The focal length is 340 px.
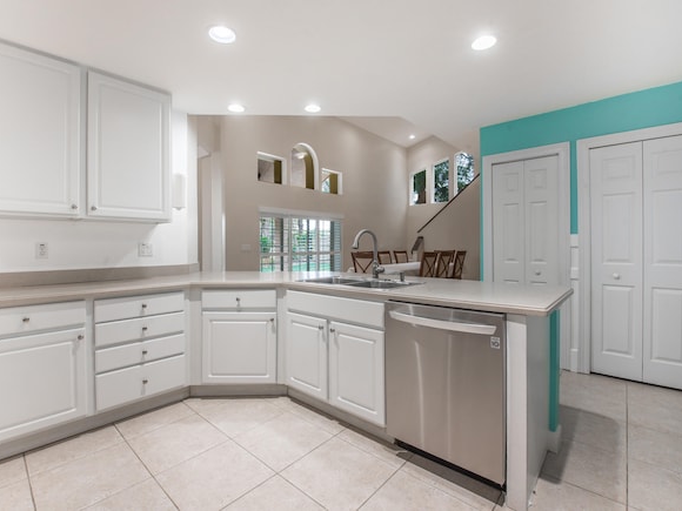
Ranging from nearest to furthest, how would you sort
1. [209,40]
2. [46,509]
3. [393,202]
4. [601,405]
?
[46,509]
[209,40]
[601,405]
[393,202]

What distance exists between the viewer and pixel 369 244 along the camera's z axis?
27.9 ft

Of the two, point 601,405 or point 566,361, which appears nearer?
point 601,405

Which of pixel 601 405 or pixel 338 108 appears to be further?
pixel 338 108

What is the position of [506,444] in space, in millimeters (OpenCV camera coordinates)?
(717, 824, 1503)

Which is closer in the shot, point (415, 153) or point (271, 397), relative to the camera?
point (271, 397)

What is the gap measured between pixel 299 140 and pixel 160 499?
6540mm

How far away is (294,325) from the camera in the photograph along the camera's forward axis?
2.42 meters

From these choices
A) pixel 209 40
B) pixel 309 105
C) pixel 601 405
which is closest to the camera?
pixel 209 40

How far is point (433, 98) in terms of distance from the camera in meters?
3.06

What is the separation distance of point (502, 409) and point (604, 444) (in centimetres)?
106

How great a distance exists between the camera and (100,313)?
2.05m

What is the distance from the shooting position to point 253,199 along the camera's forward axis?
6.06m

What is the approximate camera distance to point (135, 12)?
182 cm

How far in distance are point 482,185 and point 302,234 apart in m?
4.11

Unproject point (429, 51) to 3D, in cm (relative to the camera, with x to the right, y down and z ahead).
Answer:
(59, -137, 230)

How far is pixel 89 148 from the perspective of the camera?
7.45 feet

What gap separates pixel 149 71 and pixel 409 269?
5565mm

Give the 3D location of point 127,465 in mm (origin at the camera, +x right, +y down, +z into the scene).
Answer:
(-1112, 1094, 1731)

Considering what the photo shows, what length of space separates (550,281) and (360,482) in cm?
279

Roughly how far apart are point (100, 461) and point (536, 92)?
4054 millimetres

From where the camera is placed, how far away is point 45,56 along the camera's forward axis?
210 cm

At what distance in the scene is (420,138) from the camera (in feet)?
32.0
